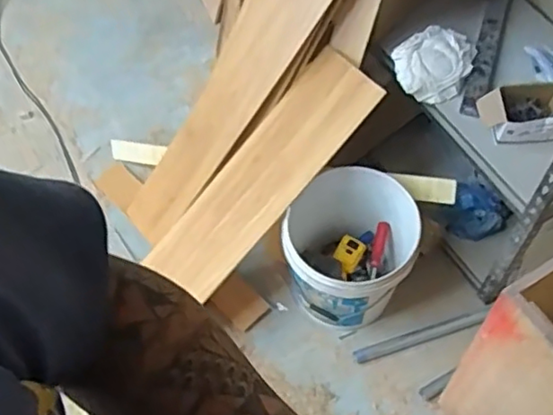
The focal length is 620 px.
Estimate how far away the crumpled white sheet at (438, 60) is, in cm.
139.3
